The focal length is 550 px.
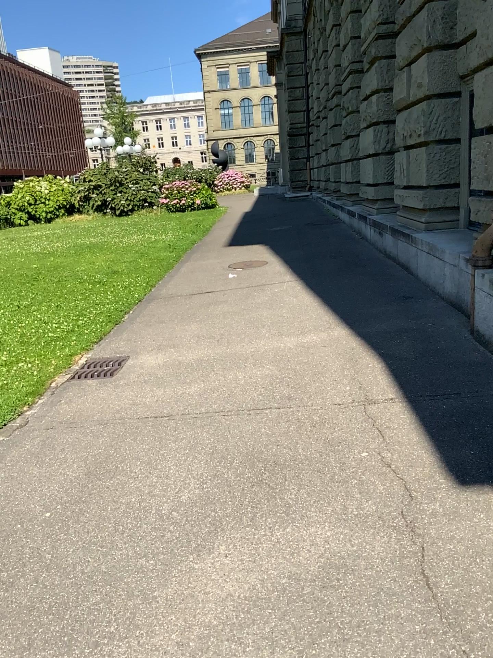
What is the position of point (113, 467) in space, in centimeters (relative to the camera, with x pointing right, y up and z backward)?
(-72, -79, -296)

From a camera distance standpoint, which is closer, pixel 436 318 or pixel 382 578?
pixel 382 578

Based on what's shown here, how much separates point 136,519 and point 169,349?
2.53 meters

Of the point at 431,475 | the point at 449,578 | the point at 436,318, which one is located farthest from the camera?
the point at 436,318

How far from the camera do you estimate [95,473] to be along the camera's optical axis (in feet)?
9.60

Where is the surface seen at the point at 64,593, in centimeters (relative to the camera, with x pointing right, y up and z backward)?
(-69, -103, -207)

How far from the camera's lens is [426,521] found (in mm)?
2248

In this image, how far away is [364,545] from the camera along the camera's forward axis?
2166mm

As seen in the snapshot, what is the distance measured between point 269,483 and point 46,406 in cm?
201

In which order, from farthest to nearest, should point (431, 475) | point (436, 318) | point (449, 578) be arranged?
point (436, 318) → point (431, 475) → point (449, 578)

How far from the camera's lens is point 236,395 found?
3.80 metres

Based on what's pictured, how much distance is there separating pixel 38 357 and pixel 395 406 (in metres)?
3.18

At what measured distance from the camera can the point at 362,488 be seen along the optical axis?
2.53m

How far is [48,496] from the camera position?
275cm

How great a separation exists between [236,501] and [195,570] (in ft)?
1.56

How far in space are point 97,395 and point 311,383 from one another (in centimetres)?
157

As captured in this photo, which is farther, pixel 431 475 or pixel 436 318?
pixel 436 318

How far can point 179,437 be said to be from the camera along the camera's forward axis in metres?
3.27

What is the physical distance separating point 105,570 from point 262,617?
680 millimetres

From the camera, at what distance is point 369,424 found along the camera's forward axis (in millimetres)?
3148

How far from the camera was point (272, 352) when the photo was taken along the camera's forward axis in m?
4.58

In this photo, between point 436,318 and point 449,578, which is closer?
point 449,578

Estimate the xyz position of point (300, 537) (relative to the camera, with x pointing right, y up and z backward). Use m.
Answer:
(0.23, -0.89, -2.25)
